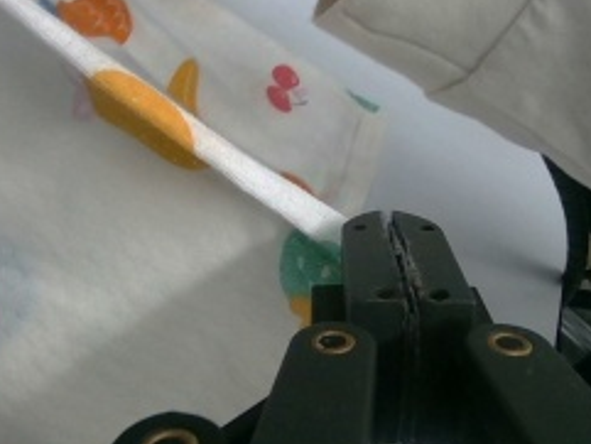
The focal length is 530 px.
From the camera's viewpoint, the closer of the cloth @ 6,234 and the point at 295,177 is the cloth @ 6,234.
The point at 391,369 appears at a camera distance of 3.2 inches.
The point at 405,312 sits 3.1 inches from the camera.
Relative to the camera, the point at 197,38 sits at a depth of 9.6 inches.
